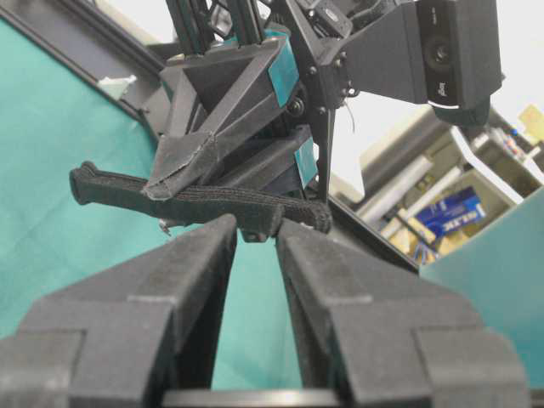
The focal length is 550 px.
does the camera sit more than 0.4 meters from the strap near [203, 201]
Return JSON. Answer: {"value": false}
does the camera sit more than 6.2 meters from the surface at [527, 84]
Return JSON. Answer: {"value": false}
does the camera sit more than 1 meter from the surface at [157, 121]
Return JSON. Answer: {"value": false}
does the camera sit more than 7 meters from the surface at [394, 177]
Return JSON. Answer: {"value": false}
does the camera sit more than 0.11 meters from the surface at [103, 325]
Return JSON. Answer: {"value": false}
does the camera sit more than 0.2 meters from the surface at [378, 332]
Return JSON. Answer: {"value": false}
